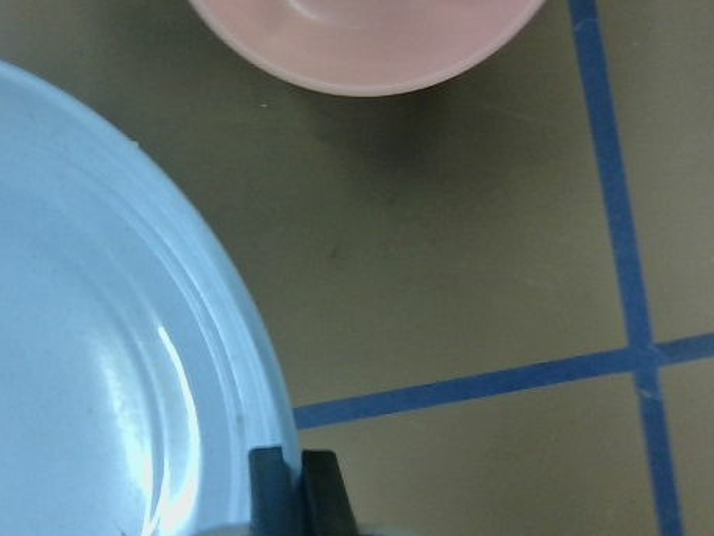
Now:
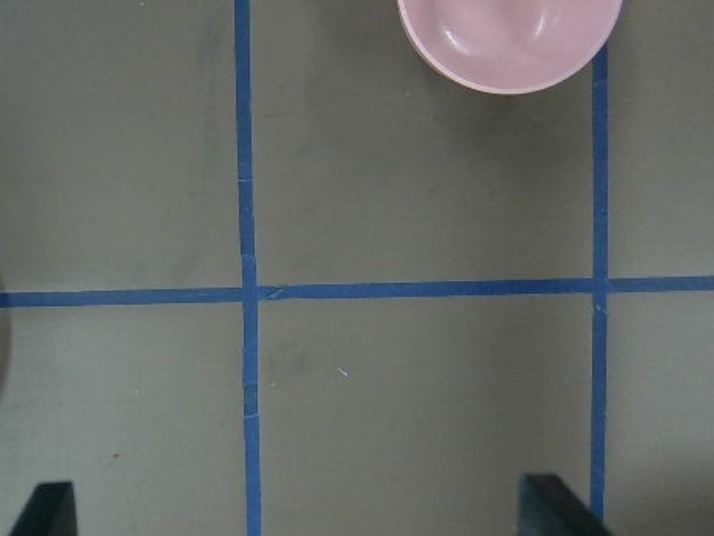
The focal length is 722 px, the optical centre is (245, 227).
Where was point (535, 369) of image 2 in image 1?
[556, 507]
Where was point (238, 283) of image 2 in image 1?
hidden
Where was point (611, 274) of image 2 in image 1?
[659, 335]
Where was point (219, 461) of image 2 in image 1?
out of view
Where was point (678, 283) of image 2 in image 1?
out of view
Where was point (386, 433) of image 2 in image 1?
out of view
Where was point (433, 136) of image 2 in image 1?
[319, 166]
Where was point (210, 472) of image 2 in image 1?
out of view
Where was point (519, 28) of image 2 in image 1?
out of view
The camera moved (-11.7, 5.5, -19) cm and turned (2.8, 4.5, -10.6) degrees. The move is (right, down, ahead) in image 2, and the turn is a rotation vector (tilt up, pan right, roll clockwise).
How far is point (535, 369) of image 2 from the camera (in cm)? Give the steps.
Match in image 1: (556, 507)
Lens distortion: small
With the camera's turn undone = (556, 507) rotated by (-2.8, -4.5, 10.6) degrees = (438, 587)
Parallax in y = 587 - 369 = 218 px
Pixels from centre = 587 - 227 = 360 px
Depth = (focal length * move down - pixels from centre * move ahead) / parallax = (722 * 5.5 - 360 * (-19)) / 218 = (3971 - (-6840)) / 218 = 10811 / 218 = 49.6 cm
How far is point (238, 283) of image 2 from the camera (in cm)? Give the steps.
Match in image 1: hidden, so can't triangulate
Depth by eye ≈ 48.9 cm
